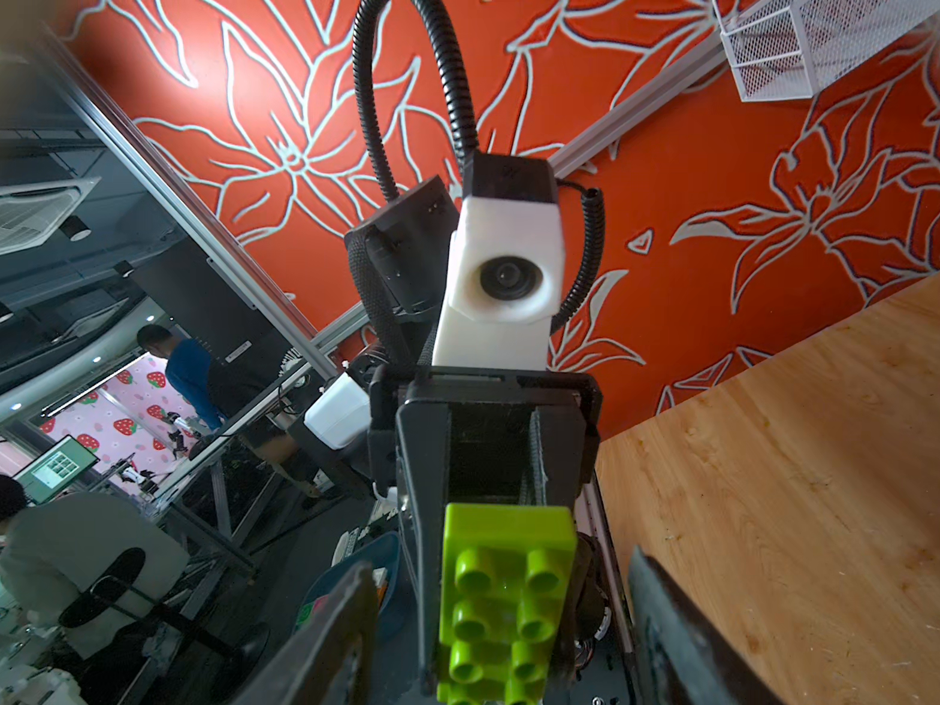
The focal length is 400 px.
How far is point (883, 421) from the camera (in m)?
0.486
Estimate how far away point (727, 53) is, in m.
0.505
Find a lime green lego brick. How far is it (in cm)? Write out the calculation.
Pixel: (510, 547)
Edges: (441, 609), (560, 615)
Size in the image = sqrt((560 - 441)^2 + (615 - 609)^2) = 119 px
True size: about 2.9 cm
Distance from the camera = focal length * true size / size in the image = 400 * 2.9 / 119 = 9.7 cm
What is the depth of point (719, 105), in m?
0.555
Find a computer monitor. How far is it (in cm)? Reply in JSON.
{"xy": [54, 470], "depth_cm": 236.5}
